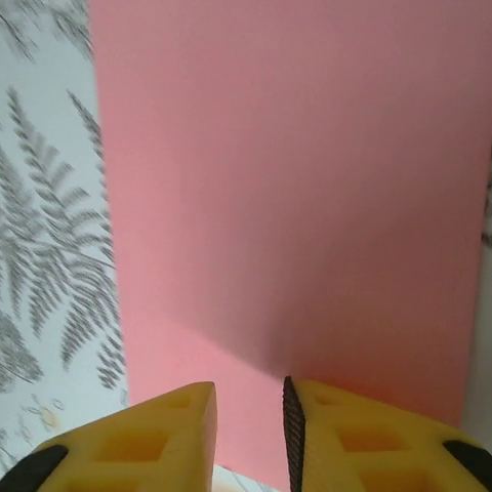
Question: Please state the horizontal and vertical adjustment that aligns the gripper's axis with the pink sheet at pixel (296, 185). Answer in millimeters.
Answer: right 10 / up 46

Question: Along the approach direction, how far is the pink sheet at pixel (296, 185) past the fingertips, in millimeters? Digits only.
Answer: 17

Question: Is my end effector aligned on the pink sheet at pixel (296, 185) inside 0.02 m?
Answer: no

